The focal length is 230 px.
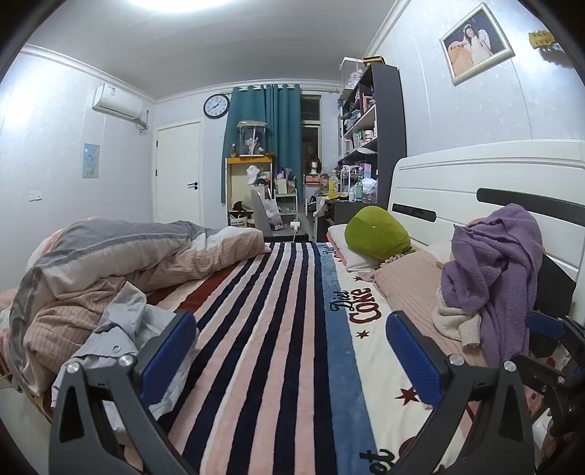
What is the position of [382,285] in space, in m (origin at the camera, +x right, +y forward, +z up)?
(0.337, 0.762, -0.141)

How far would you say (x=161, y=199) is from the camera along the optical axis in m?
3.17

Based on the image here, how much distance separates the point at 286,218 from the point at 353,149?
1304mm

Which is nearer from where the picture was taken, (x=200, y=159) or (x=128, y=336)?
(x=128, y=336)

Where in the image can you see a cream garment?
(456, 320)

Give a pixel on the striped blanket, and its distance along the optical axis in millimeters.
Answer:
(264,329), 585 millimeters

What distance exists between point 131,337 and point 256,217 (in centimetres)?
183.5

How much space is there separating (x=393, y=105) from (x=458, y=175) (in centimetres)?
100.3

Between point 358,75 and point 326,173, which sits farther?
point 326,173

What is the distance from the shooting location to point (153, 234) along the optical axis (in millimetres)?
676

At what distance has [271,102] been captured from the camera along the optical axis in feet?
8.93

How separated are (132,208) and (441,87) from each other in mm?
3714

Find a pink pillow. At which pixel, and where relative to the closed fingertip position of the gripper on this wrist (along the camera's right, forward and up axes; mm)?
(405, 285), offset (383, 538, -94)

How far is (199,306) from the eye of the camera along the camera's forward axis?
67.8cm

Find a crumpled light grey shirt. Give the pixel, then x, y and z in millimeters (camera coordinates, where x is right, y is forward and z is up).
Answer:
(121, 329), at (-333, 327, -164)

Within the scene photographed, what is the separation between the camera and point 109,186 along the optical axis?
2.12 m

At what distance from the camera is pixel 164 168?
9.982ft

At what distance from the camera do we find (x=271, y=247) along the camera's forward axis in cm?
144.3

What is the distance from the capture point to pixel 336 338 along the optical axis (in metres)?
0.54

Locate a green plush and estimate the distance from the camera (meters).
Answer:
[376, 233], 0.955 meters

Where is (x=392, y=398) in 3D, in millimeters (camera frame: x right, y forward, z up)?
(196, 324, -292)

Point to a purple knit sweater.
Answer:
(493, 271)

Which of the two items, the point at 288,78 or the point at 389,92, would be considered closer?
the point at 389,92
